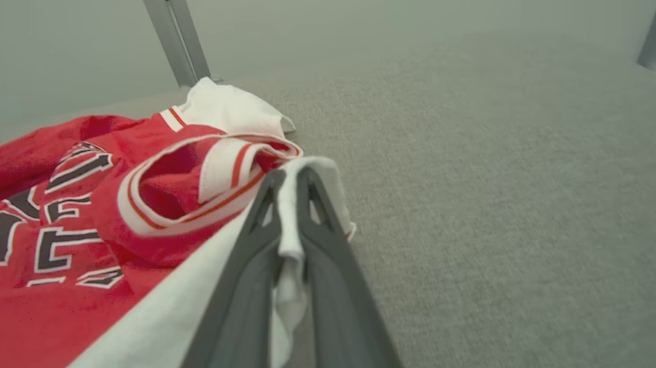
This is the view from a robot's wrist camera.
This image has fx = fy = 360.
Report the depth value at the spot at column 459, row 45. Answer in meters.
0.40

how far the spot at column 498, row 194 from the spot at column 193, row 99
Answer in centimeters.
26

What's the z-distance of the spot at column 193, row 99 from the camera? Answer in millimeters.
319

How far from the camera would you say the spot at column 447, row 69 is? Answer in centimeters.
35

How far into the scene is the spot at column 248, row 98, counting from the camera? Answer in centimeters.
30

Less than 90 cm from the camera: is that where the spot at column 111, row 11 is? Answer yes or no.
yes

